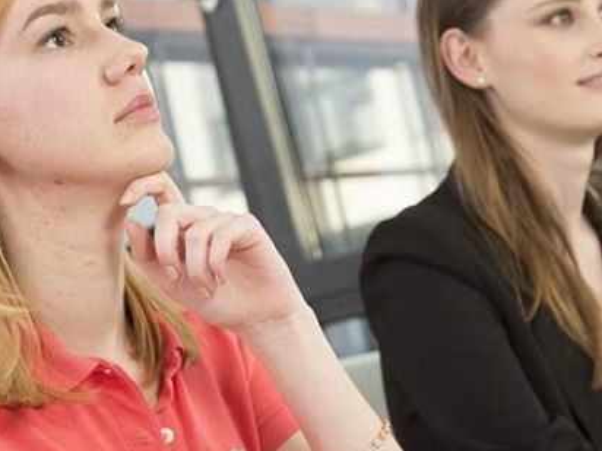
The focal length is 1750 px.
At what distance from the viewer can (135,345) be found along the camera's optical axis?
180 centimetres

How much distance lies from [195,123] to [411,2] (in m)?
0.66

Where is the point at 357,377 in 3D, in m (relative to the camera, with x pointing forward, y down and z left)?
(2.43, 0.21, -0.08)

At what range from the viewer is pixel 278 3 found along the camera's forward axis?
454 centimetres

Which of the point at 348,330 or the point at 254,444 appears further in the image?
the point at 348,330

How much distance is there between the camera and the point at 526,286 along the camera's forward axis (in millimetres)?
2301

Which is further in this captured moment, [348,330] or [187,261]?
[348,330]

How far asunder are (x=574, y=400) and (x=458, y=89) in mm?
582

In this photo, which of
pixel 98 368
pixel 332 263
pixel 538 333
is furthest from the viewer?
pixel 332 263

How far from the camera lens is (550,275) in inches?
91.7

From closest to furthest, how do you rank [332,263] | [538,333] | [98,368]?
[98,368]
[538,333]
[332,263]

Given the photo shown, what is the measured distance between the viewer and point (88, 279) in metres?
1.76

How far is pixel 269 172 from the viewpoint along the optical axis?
14.9 ft

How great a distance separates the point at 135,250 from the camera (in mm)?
1755

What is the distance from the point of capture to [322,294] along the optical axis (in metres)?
4.47

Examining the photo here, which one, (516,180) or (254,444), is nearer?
(254,444)

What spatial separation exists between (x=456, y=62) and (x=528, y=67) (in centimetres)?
12

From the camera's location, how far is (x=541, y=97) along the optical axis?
2580mm

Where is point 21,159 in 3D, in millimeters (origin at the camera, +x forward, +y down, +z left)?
(1738, -65, 276)

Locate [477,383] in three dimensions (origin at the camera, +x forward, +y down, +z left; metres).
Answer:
(2.17, 0.20, -0.22)

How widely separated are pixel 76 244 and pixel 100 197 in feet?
0.17

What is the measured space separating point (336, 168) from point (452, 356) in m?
2.37

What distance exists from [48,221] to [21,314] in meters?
0.14
